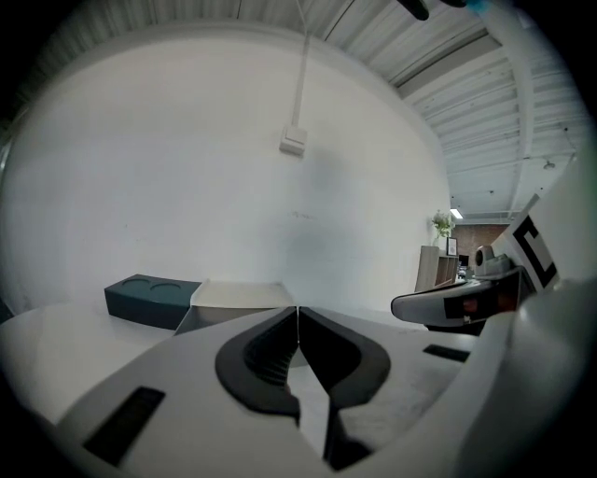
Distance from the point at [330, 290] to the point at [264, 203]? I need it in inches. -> 16.2 in
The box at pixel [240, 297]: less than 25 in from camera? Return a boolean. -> true
